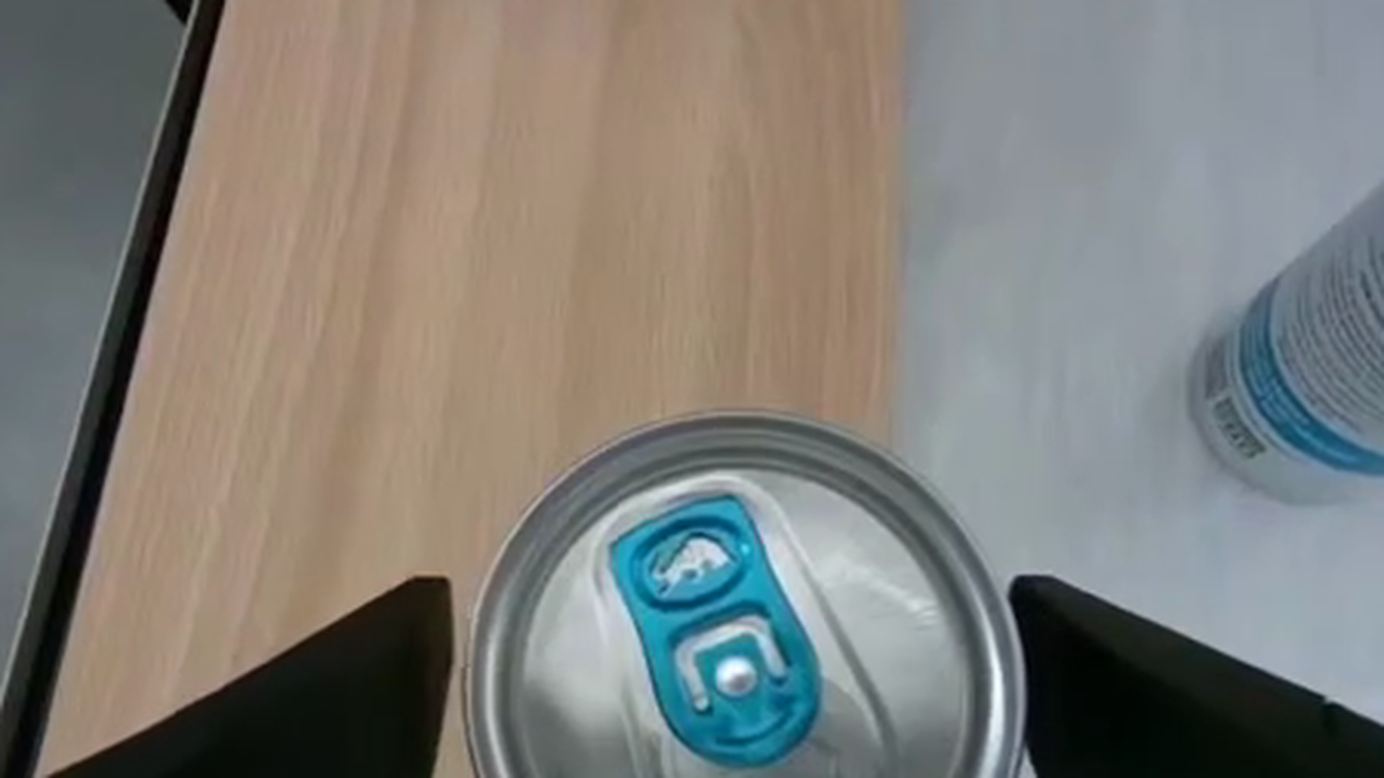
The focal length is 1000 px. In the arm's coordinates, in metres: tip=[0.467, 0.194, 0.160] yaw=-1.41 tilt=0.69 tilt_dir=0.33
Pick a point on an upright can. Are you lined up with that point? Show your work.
Upright can: pixel (745, 696)
Spot straight below the gripper: (718, 616)
Gap right in the picture ≈ 0.003 m
Gap up in the picture ≈ -0.010 m
Picture right, in the arm's axes = (cos(yaw), sin(yaw)) = (cos(-1.41), sin(-1.41)) = (0.160, -0.987)
Picture up, in the arm's axes = (-sin(yaw), cos(yaw)) = (0.987, 0.160)
Move = gap right · picture right + gap up · picture up = 0.003 · (0.160, -0.987) + (-0.010) · (0.987, 0.160) = (-0.009, -0.005) m
New position = tip + move = (0.467, 0.194) + (-0.009, -0.005) = (0.458, 0.189) m
Length of the move = √((-0.009)² + (-0.005)²) = 0.010 m
Lined up (within 0.02 m)? 0.010 < 0.02, so yes
